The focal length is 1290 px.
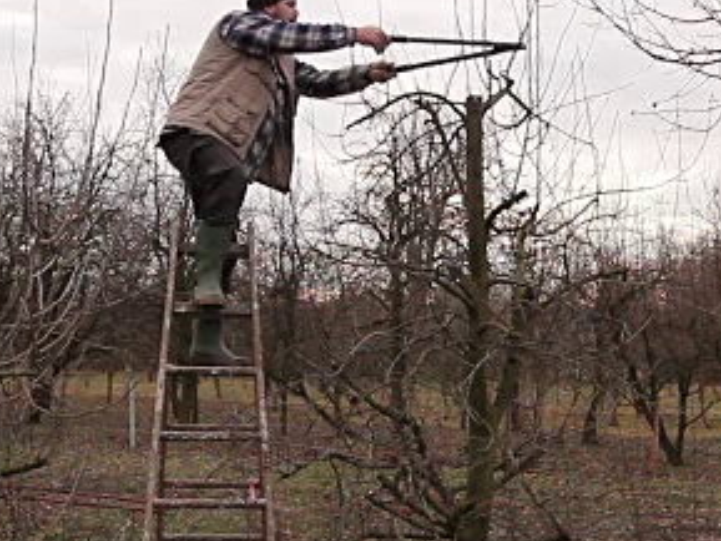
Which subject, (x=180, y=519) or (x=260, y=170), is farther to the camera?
(x=180, y=519)

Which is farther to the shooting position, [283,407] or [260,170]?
[283,407]

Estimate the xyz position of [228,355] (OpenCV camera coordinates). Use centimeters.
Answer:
(-63, 41, 624)

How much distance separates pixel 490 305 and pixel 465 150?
2.65ft

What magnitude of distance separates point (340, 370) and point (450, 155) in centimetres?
136

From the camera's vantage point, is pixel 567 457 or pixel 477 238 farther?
pixel 567 457

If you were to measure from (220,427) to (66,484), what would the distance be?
10.4 meters

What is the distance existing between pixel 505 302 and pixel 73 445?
52.0ft

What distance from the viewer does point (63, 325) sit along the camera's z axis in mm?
5237

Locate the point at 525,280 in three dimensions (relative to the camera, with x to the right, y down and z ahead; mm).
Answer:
(762, 46, 5926)

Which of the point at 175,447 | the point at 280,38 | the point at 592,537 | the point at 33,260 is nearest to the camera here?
the point at 33,260

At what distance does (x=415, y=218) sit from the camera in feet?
23.5

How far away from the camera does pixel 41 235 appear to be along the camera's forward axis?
5.22 meters

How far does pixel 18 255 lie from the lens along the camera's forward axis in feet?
22.3

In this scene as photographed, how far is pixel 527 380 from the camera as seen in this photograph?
22.4 feet

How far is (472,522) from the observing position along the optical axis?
583 cm

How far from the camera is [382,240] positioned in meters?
7.80

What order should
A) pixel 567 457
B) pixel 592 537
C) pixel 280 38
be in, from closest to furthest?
pixel 280 38, pixel 567 457, pixel 592 537

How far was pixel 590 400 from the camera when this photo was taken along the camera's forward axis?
7.08 metres

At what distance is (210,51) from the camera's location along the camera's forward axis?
607 cm

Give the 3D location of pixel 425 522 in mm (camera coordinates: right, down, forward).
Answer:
(312, 1207, 6179)

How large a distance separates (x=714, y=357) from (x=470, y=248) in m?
15.9

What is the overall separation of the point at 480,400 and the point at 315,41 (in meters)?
1.82
